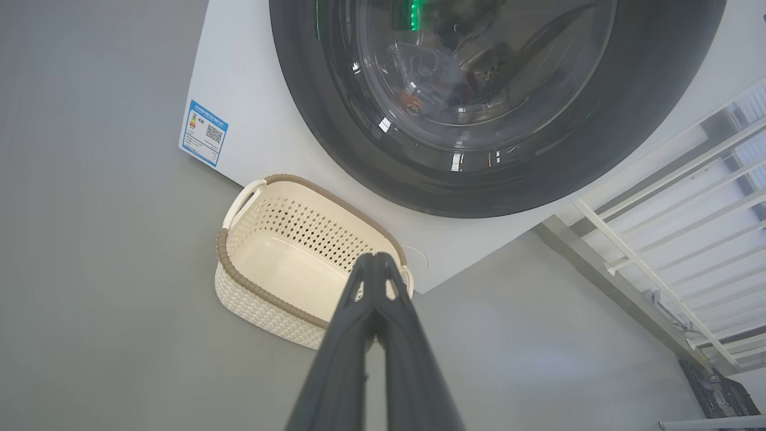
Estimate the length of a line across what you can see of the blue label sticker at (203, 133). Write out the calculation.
Real size ≈ 6.8 cm
Endpoints: (185, 128), (223, 139)
Size in pixels = √((223 - 185)² + (139 - 128)²) = 40 px
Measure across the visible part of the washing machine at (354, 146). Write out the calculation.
Real size ≈ 73.6 cm
Endpoints: (179, 146), (657, 146)
Size in pixels = 657 - 179 = 478 px
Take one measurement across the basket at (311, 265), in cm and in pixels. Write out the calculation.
Real size ≈ 23.6 cm
Endpoints: (272, 333), (348, 205)
Size in pixels = √((348 - 272)² + (333 - 205)²) = 149 px
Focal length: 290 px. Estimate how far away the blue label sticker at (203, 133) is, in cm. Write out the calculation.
Depth = focal length · real size / size in pixels = 290 · 6.8 / 40 = 49.3 cm
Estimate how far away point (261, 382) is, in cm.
39.7
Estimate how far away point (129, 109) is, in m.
0.519
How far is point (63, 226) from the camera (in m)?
0.365
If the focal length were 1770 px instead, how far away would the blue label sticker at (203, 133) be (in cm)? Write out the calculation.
Depth = focal length · real size / size in pixels = 1770 · 6.8 / 40 = 300.9 cm
